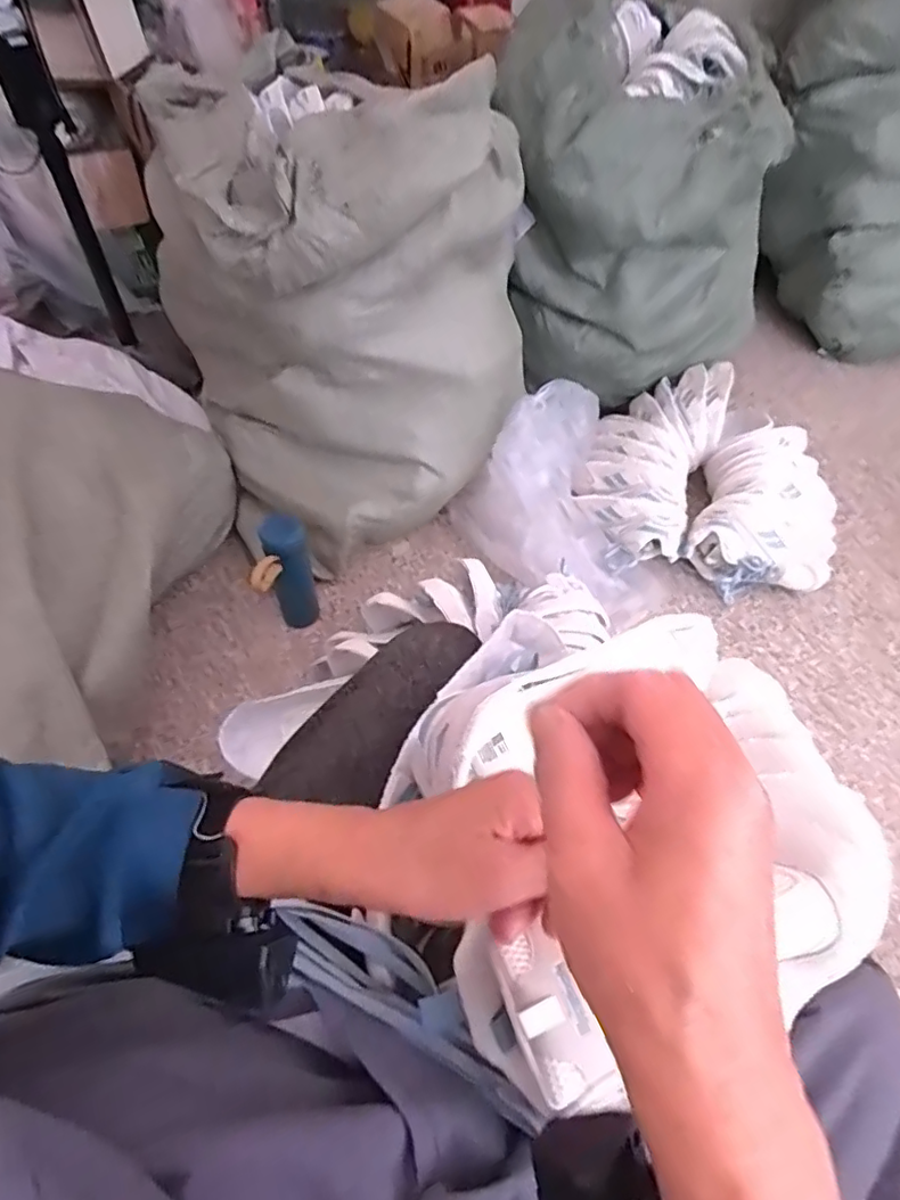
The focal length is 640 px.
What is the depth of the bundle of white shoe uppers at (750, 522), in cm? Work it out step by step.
Edge pixels: (769, 422), (769, 586)
Actual size ≈ 30.7 cm
Apparent size = 586 − 422 = 164 px
Distance from the camera = focal length × actual size ÷ apparent size = 640 × 30.7 ÷ 164 = 119.8 cm
